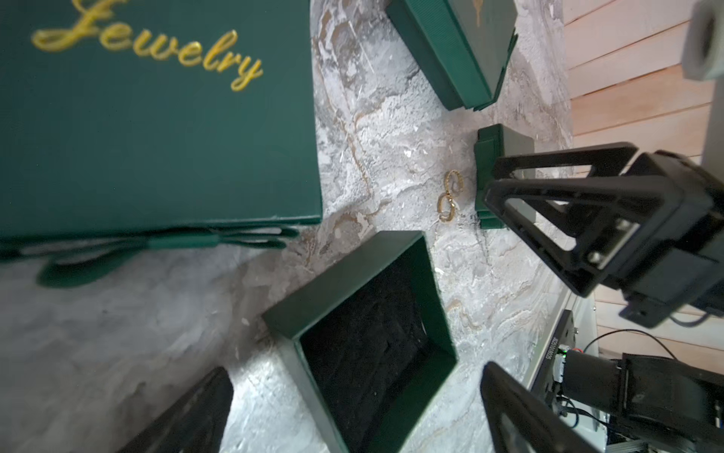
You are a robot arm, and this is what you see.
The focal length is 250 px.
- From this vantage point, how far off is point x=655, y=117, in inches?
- Approximately 16.5 in.
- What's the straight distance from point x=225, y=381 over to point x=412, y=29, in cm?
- Straight line: 19.5 cm.
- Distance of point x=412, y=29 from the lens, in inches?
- Point x=412, y=29 sits about 6.1 in away.
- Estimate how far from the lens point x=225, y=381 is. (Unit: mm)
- 91 mm or so.
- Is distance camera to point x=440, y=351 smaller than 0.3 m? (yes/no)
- yes
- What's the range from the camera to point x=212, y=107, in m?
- About 0.066 m from the camera.
